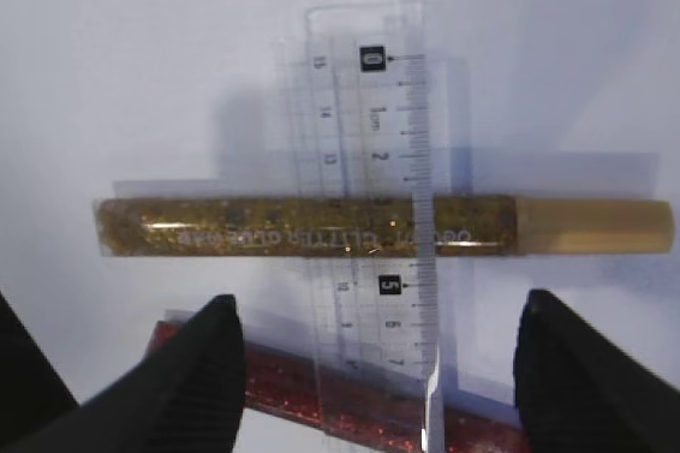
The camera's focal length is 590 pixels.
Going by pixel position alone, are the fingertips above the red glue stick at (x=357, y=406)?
yes
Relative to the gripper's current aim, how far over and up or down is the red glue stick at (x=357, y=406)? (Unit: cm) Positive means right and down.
-0.5, 3.7
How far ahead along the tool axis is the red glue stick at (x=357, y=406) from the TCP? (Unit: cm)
1.1
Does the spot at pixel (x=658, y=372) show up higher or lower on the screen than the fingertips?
lower
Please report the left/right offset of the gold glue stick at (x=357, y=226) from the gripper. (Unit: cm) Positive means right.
-0.4
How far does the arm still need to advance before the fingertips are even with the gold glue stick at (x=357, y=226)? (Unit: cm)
1.6
